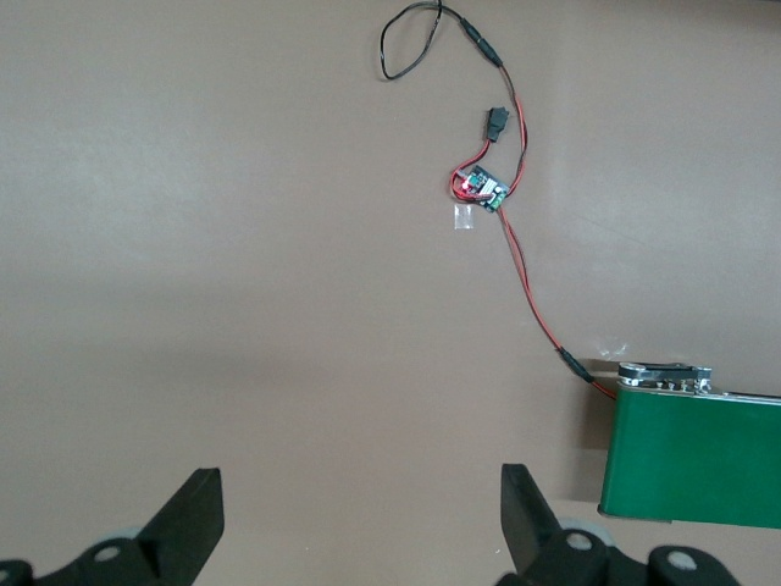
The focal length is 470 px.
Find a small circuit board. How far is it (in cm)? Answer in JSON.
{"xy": [481, 183], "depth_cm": 55.7}
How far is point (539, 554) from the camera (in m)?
0.105
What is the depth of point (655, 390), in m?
0.528
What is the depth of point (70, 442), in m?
0.592
